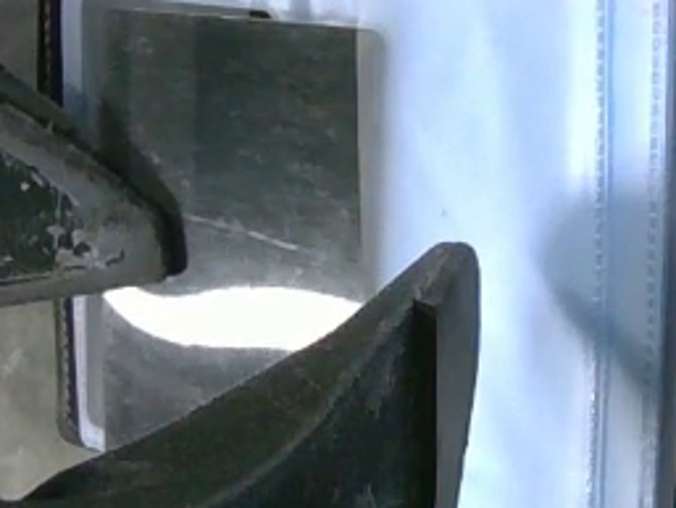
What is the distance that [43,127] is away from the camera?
20.8cm

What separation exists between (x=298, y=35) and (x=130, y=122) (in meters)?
0.05

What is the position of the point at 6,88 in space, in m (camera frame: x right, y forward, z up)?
(-0.056, 0.216, 0.029)

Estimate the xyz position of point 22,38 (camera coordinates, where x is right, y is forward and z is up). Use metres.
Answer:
(-0.065, 0.265, 0.047)

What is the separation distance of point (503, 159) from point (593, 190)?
17 mm

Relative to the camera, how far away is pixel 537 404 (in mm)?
166

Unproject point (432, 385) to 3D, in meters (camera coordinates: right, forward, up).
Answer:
(0.011, 0.132, -0.015)

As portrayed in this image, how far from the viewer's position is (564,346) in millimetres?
161

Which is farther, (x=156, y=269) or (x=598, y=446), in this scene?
(x=156, y=269)

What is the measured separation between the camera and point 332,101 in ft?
0.62

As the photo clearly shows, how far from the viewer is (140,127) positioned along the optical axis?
222 millimetres

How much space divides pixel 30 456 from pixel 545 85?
0.578 feet

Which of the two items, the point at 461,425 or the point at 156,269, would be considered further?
the point at 156,269

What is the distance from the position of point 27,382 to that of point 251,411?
19.4 cm

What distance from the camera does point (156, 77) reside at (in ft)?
0.71

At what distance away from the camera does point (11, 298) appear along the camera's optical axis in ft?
0.69

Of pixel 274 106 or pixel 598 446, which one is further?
pixel 274 106

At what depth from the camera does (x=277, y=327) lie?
20.5cm

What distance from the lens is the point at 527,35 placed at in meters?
0.16

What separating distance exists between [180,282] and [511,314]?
0.08m
